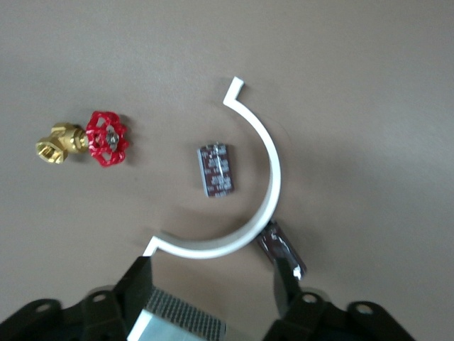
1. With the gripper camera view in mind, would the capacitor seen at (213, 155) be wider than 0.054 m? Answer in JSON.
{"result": false}
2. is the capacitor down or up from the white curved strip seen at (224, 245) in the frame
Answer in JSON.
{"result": "up"}
